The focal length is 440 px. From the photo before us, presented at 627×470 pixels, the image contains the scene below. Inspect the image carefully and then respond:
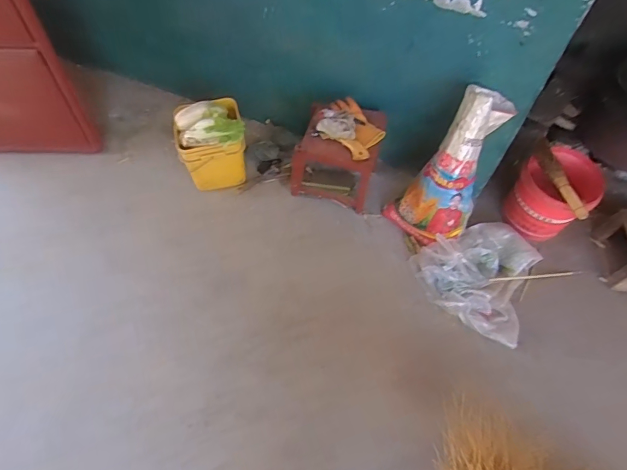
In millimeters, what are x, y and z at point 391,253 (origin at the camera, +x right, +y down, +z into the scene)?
(292, 69, 1659)

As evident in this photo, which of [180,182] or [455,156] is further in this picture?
[180,182]

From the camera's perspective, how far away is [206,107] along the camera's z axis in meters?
1.660

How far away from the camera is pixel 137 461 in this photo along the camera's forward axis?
4.166 feet

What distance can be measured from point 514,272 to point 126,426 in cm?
144.4

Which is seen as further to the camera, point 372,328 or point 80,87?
point 80,87

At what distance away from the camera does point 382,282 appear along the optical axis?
5.213 ft

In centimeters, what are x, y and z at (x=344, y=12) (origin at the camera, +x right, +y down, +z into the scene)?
(10.2, -73.7, 144.8)

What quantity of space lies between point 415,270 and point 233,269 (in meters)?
0.670

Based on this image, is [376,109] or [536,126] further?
[536,126]

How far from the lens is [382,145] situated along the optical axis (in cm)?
176.8

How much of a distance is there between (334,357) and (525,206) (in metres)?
0.930

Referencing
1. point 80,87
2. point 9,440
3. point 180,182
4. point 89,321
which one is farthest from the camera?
point 80,87

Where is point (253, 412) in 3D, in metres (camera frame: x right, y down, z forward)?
(-0.193, 0.567, 1.390)

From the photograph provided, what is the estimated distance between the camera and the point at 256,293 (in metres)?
1.575

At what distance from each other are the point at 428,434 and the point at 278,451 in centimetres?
45.7

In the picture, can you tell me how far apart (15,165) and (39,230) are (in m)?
0.393

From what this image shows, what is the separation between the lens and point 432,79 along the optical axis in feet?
4.968

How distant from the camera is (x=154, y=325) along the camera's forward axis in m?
1.448

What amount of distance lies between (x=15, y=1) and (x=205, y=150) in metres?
0.718

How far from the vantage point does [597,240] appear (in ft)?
5.936

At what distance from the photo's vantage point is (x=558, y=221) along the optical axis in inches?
64.48

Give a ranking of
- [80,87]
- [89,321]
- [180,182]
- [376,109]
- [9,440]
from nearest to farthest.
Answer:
[9,440], [89,321], [376,109], [180,182], [80,87]
